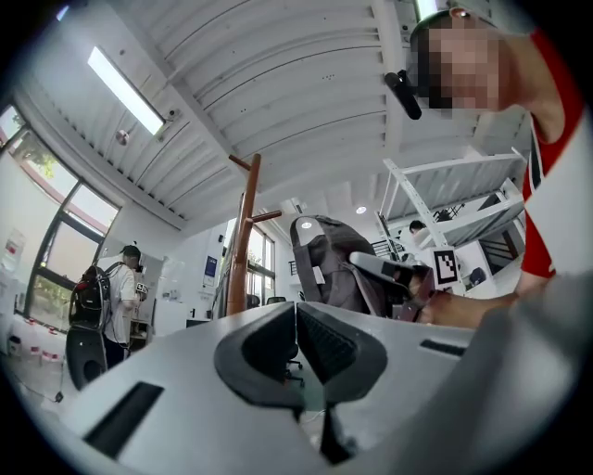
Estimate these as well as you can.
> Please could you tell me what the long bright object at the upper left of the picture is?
It is a ceiling light.
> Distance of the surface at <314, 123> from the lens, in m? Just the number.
1.30
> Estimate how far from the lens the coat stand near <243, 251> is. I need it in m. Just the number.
0.26
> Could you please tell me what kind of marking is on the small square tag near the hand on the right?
A black and white blocky pattern
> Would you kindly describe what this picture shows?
A wide fisheye view past dark gripper jaws shows a bright room with a white ribbed ceiling, a person leaning in on the right, a grey bag in the middle and another person standing on the left.
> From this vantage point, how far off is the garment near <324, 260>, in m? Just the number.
0.24
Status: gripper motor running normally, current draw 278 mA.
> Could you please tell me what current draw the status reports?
278 mA
